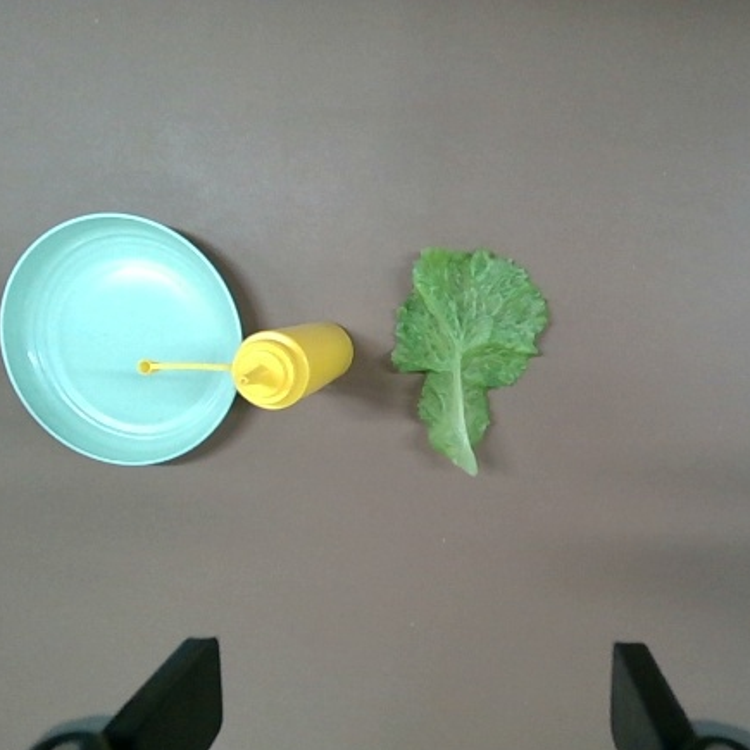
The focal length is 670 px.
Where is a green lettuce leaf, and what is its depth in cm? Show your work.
Position in the image: (471, 318)
Endpoints: (421, 416), (501, 259)
Size in the image = √((501 - 421)² + (416 - 259)²) = 176 px
True size ≈ 13.7 cm
Depth = focal length · true size / size in the image = 670 · 13.7 / 176 = 52.2 cm
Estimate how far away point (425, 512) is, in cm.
56.1
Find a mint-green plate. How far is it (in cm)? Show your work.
Position in the image: (111, 292)
Endpoints: (120, 214), (120, 462)
Size in the image = 462 - 214 = 248 px
True size ≈ 19.7 cm
Depth = focal length · true size / size in the image = 670 · 19.7 / 248 = 53.2 cm
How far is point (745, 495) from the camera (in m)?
0.542
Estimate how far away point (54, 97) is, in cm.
51.7
